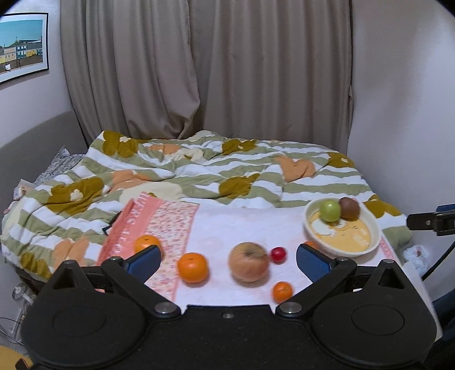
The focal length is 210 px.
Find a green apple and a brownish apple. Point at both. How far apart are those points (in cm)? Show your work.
Green apple: pixel (330, 210), depth ~ 45.3 cm
Brownish apple: pixel (249, 262), depth ~ 33.1 cm
Offset in the image plane ~ 21.6 cm
Depth offset = 45.3 - 33.1 = 12.2 cm
Total distance = sqrt(offset in the image plane**2 + depth offset**2) = sqrt(21.6**2 + 12.2**2) = 24.8 cm
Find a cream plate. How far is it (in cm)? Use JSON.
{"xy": [372, 230], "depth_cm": 42.4}
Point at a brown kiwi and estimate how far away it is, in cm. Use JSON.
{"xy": [349, 208], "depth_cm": 46.3}
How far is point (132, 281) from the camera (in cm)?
7.7
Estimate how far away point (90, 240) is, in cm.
67.8
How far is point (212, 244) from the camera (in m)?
0.443
